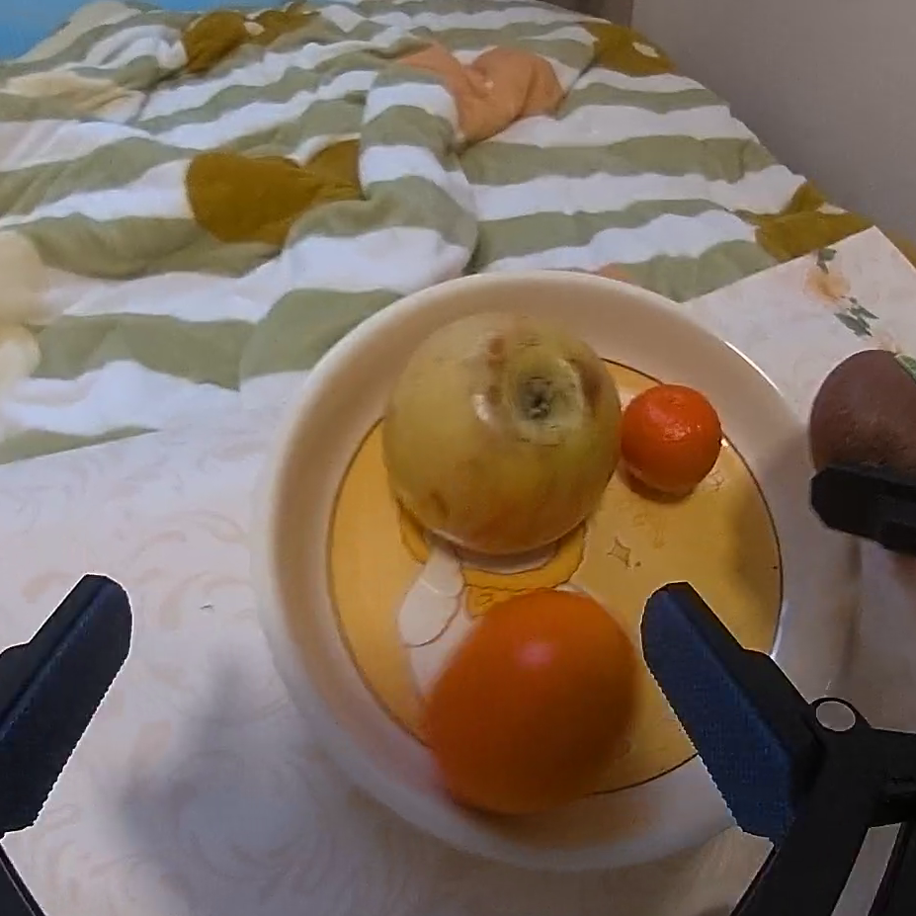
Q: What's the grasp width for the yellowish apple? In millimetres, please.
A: 67 millimetres
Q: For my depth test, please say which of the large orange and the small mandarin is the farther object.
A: the small mandarin
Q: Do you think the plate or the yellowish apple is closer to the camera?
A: the yellowish apple
